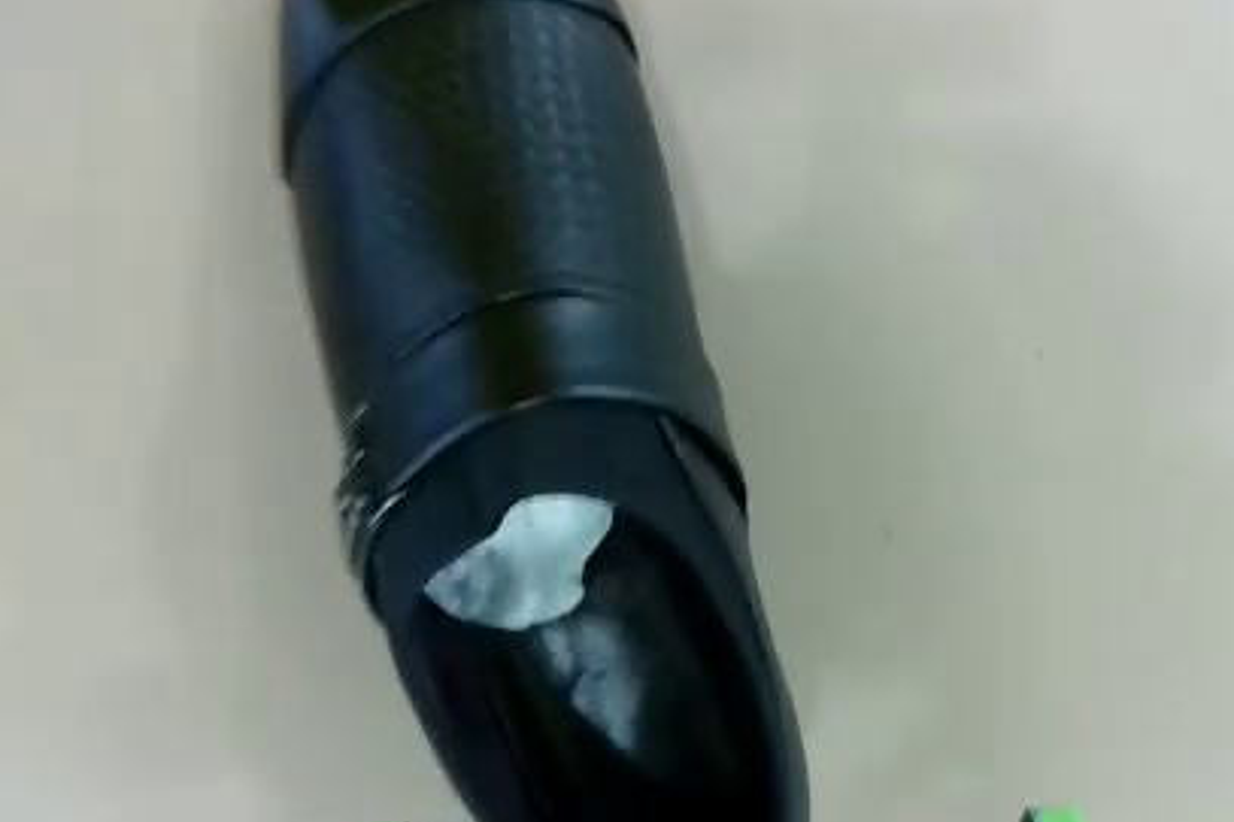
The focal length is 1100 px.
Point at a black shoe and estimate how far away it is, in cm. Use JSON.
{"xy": [544, 489], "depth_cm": 17.8}
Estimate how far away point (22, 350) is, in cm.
26.3
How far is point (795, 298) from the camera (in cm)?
26.6
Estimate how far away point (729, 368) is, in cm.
27.0
